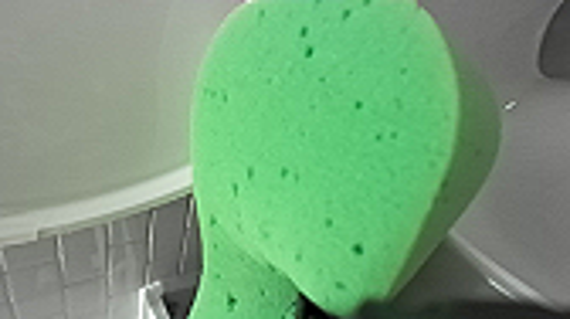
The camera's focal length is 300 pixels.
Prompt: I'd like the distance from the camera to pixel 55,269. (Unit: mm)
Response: Roughly 541 millimetres from the viewpoint.

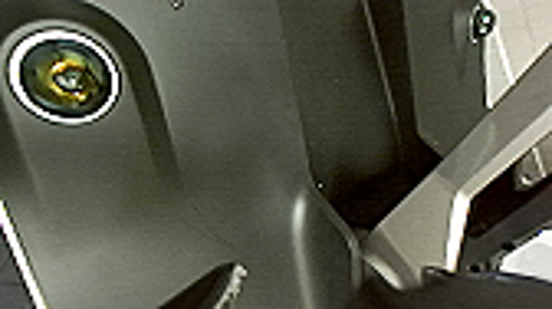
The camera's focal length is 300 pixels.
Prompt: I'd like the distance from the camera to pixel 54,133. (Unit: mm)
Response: Roughly 174 millimetres from the viewpoint.

